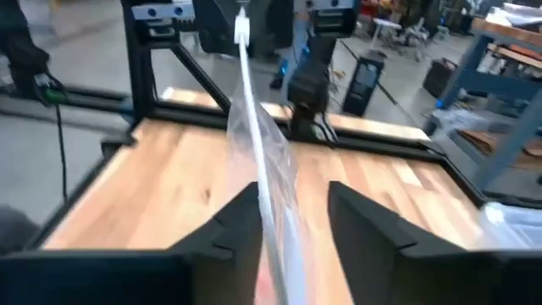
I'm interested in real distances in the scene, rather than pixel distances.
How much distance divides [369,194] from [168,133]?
43.1 cm

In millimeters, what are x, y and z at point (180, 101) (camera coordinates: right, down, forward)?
(-226, -125, 700)

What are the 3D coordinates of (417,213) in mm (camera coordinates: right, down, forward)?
(277, 118, 512)

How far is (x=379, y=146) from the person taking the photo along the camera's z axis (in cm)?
67.3

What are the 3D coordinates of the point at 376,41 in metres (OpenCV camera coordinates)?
(1.832, -1.878, 4.704)

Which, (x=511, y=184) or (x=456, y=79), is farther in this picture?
(x=511, y=184)

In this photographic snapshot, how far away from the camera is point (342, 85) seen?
306.8 centimetres

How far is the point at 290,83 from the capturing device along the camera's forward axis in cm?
58.7

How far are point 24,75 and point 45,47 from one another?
8.396 feet

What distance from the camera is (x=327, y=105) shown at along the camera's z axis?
23.77 inches

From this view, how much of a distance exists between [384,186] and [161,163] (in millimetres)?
443

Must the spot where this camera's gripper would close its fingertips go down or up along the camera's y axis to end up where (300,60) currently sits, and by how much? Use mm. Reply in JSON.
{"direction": "up", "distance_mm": 205}

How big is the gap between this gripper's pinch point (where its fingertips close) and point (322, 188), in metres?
0.430

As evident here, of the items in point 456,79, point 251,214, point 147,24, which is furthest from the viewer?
point 456,79

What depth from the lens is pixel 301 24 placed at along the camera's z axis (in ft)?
0.752

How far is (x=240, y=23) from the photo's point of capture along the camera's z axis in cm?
16.1

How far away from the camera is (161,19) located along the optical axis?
0.217m

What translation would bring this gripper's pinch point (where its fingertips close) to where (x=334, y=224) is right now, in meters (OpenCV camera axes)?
(0.012, 0.007, -0.013)

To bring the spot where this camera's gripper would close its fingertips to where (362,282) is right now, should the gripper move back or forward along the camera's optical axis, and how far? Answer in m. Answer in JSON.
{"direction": "back", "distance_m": 0.032}

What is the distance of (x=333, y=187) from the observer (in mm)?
102

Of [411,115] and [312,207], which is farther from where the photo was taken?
[411,115]

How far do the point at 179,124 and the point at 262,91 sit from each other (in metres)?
1.978

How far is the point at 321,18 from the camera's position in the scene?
0.746 feet

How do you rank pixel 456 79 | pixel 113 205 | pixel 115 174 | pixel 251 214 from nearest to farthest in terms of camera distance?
pixel 251 214
pixel 113 205
pixel 115 174
pixel 456 79

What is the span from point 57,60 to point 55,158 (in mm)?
1367

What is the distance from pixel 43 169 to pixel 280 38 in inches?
62.87

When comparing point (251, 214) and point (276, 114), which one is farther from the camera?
point (276, 114)
